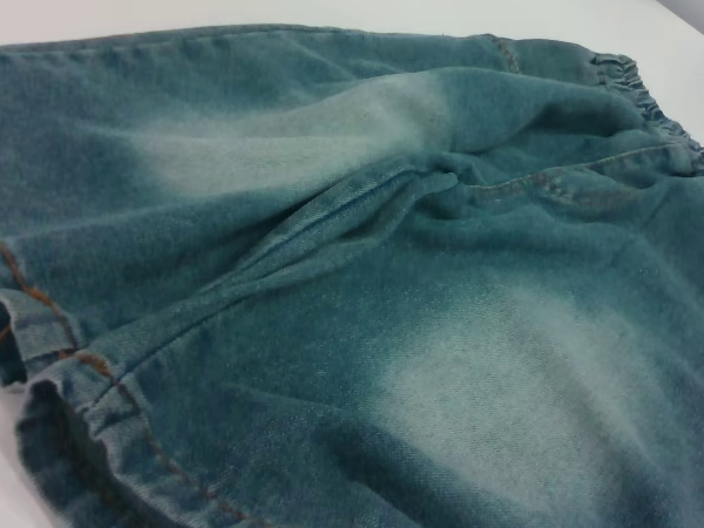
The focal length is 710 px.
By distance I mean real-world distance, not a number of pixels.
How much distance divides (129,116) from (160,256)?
0.10 meters

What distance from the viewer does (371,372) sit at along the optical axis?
0.27 m

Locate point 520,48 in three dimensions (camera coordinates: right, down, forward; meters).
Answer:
(0.117, -0.150, 0.502)

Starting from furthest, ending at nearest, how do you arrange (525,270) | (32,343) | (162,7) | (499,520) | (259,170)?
1. (162,7)
2. (525,270)
3. (259,170)
4. (499,520)
5. (32,343)

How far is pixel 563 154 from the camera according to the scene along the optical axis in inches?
17.64

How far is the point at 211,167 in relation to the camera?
305 mm

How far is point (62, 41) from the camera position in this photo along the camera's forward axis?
13.54 inches

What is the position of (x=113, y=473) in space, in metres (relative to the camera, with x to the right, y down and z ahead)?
(-0.068, 0.060, 0.205)

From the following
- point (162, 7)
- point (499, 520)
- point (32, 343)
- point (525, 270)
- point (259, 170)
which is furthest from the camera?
point (162, 7)

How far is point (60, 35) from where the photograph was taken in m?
0.35

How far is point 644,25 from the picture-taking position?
729 mm

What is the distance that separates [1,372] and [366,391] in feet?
0.40

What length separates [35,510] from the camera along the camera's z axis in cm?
19.9

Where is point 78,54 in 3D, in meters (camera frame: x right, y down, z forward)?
(-0.130, -0.099, 0.342)

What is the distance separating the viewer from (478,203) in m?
0.36

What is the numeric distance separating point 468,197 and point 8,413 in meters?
0.23

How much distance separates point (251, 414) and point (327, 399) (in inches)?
1.24

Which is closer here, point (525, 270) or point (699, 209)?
point (525, 270)

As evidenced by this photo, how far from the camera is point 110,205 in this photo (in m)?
0.28

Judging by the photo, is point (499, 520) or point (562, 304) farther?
point (562, 304)

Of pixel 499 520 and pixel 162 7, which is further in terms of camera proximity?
pixel 162 7

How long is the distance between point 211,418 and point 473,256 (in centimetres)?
16.6

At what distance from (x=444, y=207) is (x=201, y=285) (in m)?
0.13
